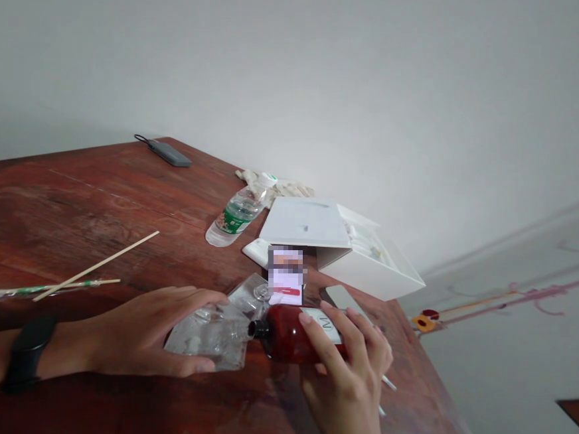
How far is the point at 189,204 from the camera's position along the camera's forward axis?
491 millimetres

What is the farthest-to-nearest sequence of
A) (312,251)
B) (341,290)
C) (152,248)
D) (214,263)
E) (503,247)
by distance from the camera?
(503,247), (312,251), (341,290), (214,263), (152,248)

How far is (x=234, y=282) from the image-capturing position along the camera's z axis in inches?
14.57

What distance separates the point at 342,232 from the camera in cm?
52.9

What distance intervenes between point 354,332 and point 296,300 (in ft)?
0.552

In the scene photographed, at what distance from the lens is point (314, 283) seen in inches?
19.24

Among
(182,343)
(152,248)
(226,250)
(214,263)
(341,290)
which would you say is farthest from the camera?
(341,290)

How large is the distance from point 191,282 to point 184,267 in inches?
1.44

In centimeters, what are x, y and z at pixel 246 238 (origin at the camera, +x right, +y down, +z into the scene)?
(-10.6, 7.0, 49.5)

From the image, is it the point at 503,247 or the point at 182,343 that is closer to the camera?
the point at 182,343

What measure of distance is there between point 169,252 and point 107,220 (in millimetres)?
133

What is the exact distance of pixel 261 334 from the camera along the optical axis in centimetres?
22.8

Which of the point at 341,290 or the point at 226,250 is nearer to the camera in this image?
the point at 226,250

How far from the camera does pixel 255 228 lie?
55.5 cm

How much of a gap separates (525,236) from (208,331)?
1715 millimetres

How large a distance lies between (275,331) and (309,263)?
32.1 cm

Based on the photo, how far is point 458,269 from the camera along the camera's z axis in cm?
143.3

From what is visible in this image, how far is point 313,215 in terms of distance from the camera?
0.610m

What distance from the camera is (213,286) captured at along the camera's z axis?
0.341 m

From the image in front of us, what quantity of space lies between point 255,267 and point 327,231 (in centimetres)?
21.3

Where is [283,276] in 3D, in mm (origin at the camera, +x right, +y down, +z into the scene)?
(-14, 159, 420)

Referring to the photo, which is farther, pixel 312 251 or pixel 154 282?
pixel 312 251

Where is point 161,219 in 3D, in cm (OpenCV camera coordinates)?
(-26.3, 0.8, 39.6)
